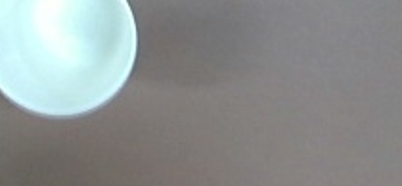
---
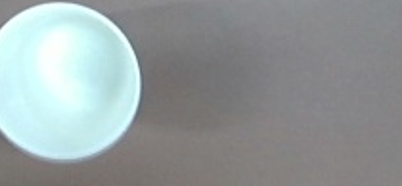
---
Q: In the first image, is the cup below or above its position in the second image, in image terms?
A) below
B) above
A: B)
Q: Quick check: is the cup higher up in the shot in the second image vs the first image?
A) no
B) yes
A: A)
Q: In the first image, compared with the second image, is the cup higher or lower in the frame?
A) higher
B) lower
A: A)
